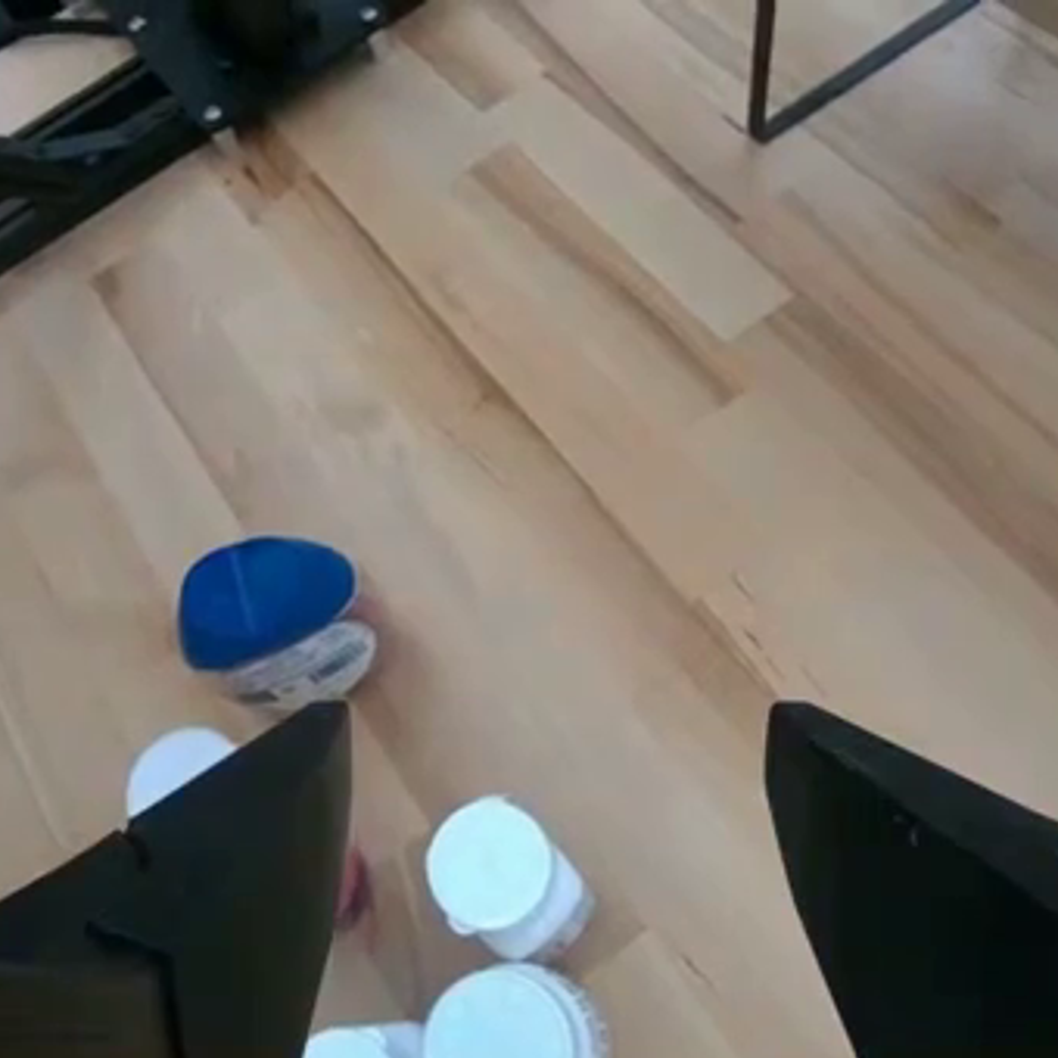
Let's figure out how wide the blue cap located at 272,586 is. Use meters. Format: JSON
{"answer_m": 0.040}
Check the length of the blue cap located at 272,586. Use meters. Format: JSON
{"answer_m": 0.064}
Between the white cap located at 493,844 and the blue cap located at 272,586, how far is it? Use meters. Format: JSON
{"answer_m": 0.119}
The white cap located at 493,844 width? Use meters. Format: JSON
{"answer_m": 0.038}
